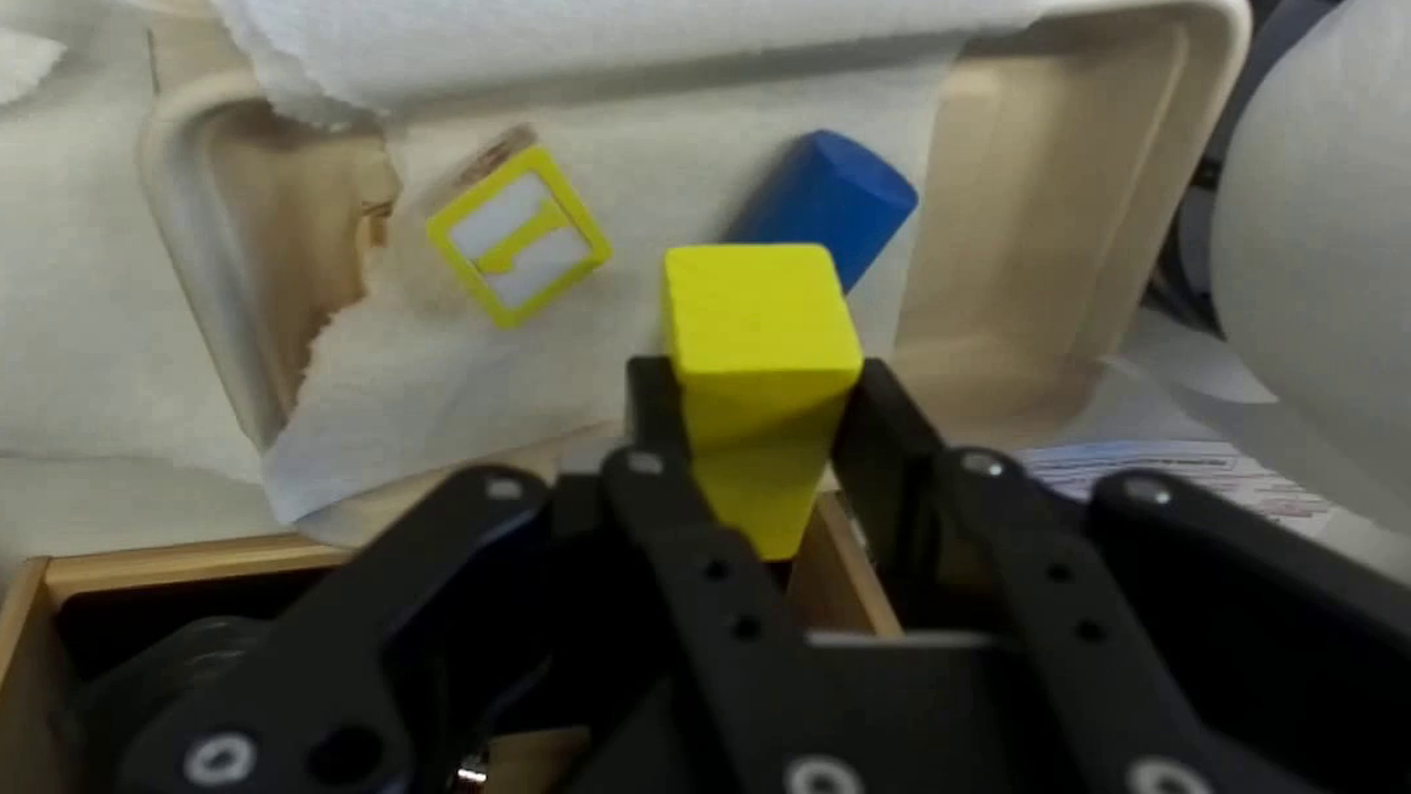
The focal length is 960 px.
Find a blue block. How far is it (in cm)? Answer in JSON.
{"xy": [830, 202], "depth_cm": 21.4}
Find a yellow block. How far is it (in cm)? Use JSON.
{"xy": [763, 309], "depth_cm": 16.1}
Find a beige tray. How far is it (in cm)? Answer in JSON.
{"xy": [1044, 190], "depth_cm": 25.1}
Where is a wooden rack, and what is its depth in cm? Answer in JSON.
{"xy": [194, 562], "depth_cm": 29.3}
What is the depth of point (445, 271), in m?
0.228
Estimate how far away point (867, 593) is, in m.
0.282
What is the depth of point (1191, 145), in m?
0.218
